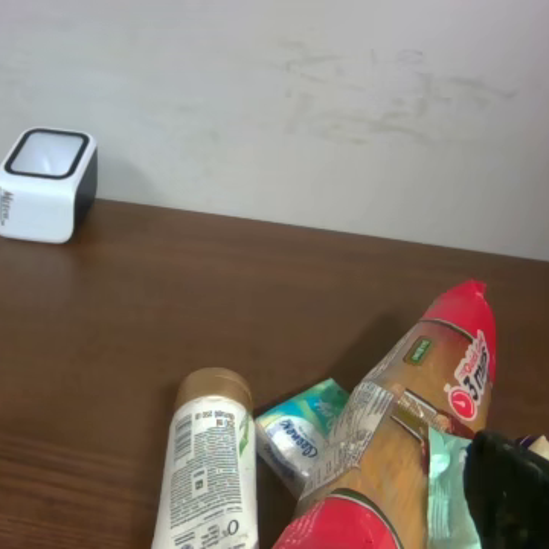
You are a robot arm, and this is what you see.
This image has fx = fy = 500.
> what sideways move puts the gripper in line with the teal packet at column 296, row 421? Use inches.
1.7 inches right
> Along the gripper's forward direction, how far do the fingertips have left to the teal packet at column 296, row 421? Use inches.
6.3 inches
